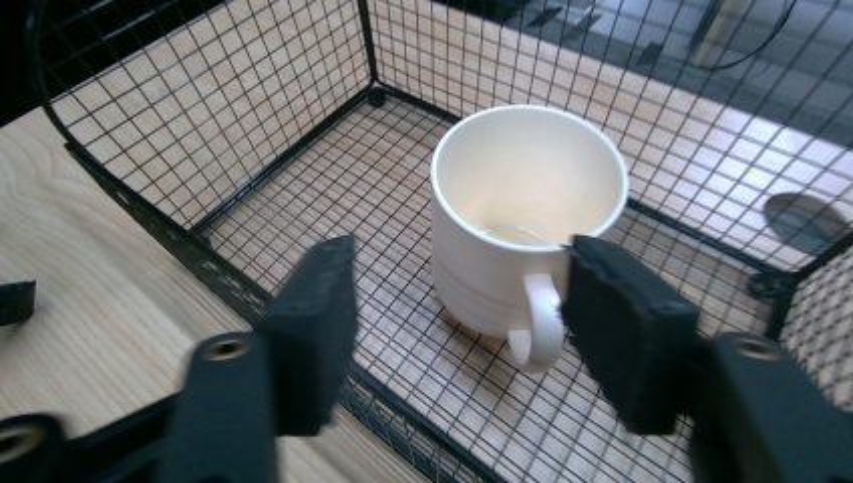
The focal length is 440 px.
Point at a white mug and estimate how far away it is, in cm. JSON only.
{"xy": [528, 170], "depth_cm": 23.0}
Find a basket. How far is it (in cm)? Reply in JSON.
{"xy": [252, 115], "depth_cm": 35.5}
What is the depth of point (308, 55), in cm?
40.1
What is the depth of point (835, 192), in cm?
28.1
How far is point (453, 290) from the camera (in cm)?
20.5
